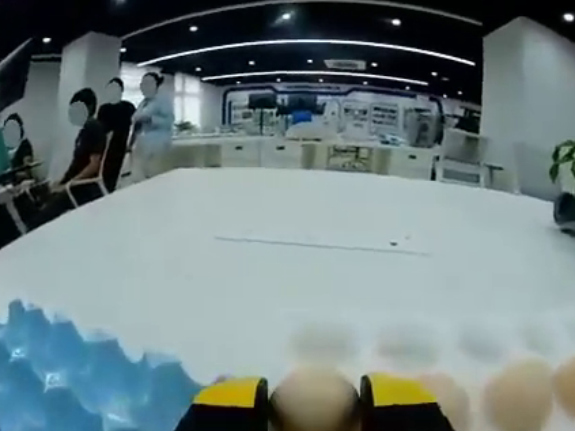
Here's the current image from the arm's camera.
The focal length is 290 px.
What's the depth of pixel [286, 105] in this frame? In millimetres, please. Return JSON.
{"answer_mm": 5389}
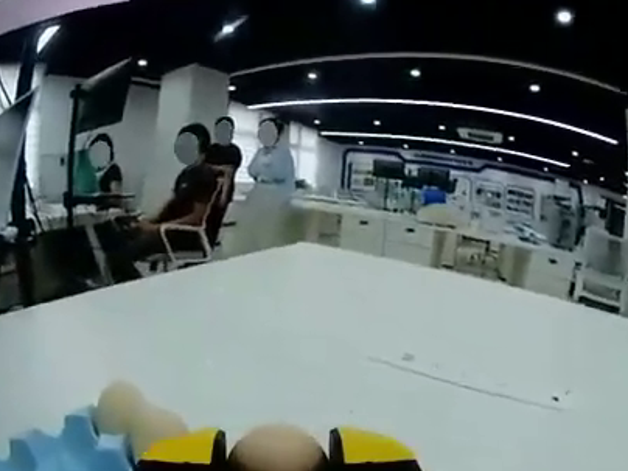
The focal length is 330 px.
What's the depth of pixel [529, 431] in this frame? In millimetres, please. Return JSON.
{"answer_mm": 227}
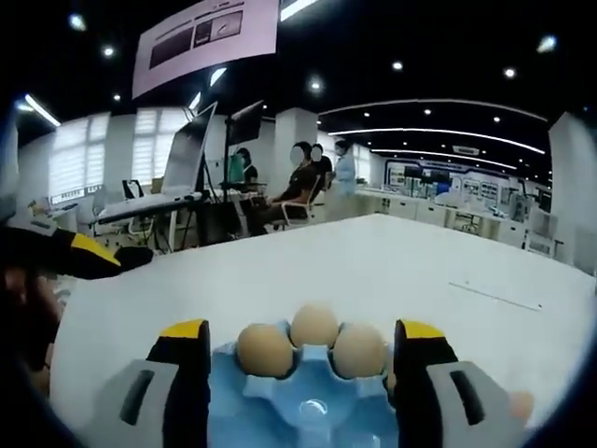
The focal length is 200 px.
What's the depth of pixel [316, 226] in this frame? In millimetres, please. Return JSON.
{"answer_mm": 658}
